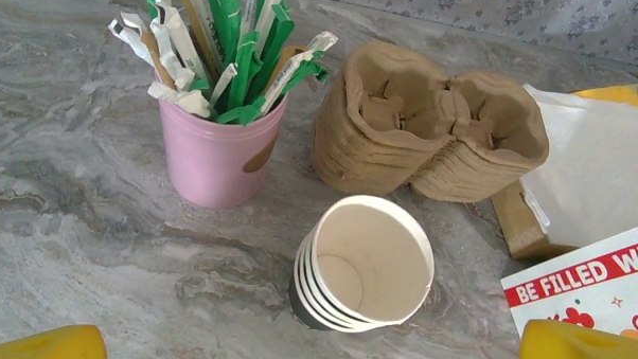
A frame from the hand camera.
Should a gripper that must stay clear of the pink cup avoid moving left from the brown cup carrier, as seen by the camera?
yes
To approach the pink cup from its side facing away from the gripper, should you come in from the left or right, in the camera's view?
left
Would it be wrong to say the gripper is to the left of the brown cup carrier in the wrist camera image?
no
